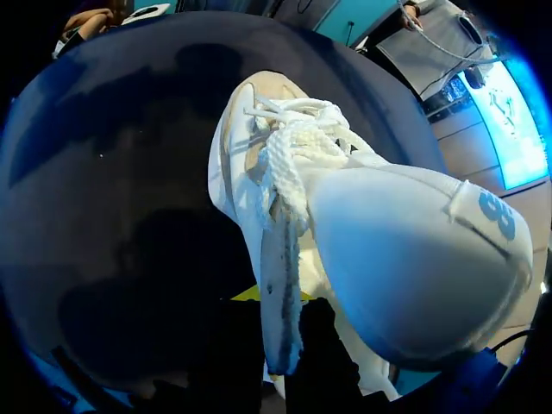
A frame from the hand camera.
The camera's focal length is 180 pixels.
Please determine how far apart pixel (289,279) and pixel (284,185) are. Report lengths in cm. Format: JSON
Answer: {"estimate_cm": 3.7}
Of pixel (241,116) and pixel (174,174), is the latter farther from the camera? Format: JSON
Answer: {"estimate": true}
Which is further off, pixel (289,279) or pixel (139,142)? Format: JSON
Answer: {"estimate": "pixel (139,142)"}
